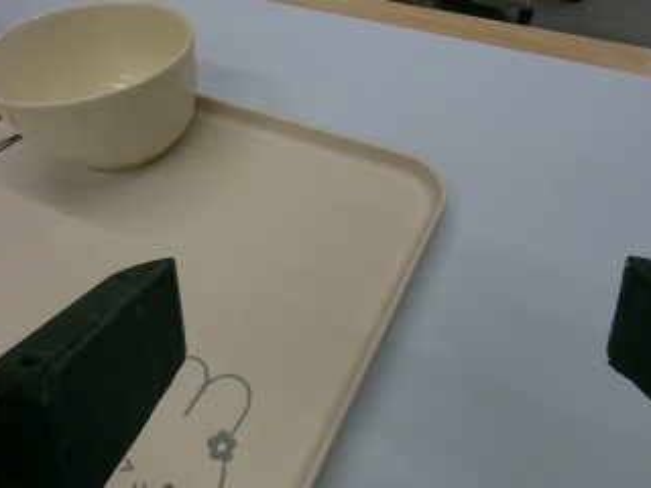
What is the depth value of the surface at x=265, y=367?
7.8 inches.
What is the depth value of the bowl seen at x=86, y=82?
12.5 inches.
What is the depth value of the surface at x=302, y=379?
7.7 inches.
What is the depth value of the surface at x=489, y=210?
9.9 inches.
What is the depth value of the surface at x=326, y=385?
7.6 inches.
